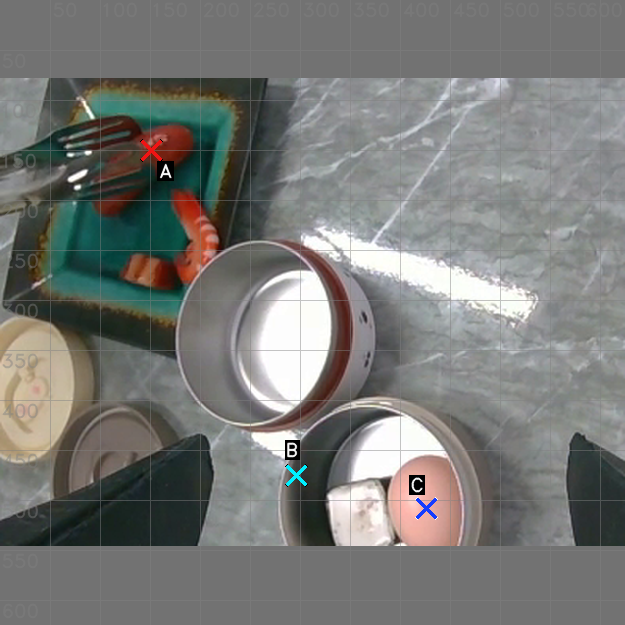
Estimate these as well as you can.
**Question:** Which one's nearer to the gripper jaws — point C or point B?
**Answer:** Point C

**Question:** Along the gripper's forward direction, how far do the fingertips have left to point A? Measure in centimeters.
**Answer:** About 30.3 cm

